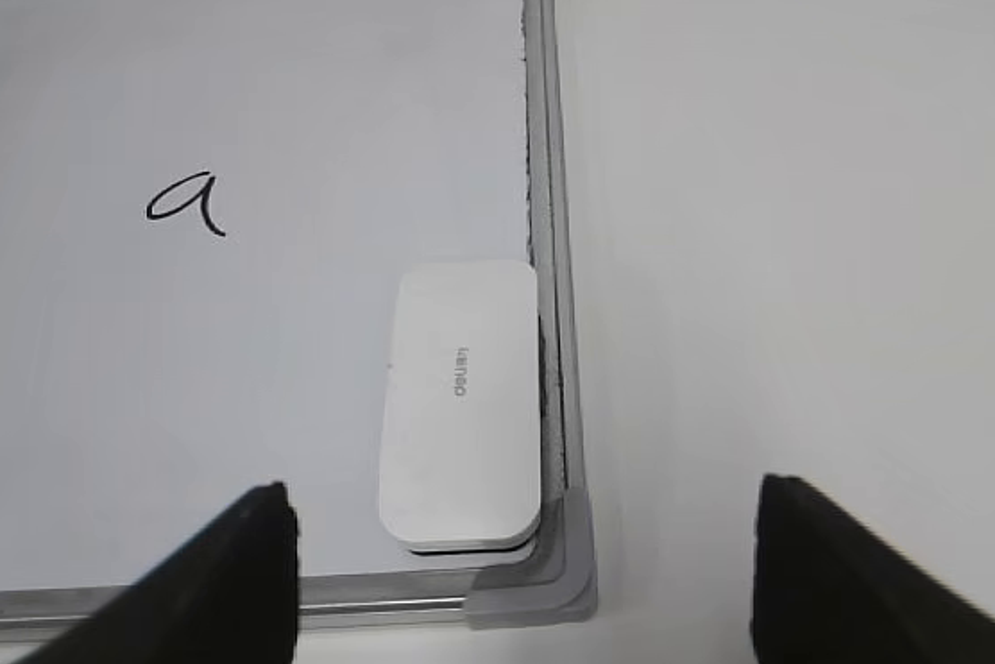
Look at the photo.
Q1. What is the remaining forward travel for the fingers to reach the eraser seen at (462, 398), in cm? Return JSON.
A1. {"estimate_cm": 21.4}

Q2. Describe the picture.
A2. A white deli-branded eraser rests on the corner of a grey-framed whiteboard with a black handwritten letter on it, and two dark gripper fingers show at the bottom edge.

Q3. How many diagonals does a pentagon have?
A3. A pentagon has five diagonals.

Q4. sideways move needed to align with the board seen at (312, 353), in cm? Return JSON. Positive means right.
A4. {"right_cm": -9.0}

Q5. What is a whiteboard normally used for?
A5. It is used for writing or drawing with erasable markers.

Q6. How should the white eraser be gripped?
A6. By its long sides, across its narrow width.

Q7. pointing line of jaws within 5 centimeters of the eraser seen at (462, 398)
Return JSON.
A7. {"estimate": false}

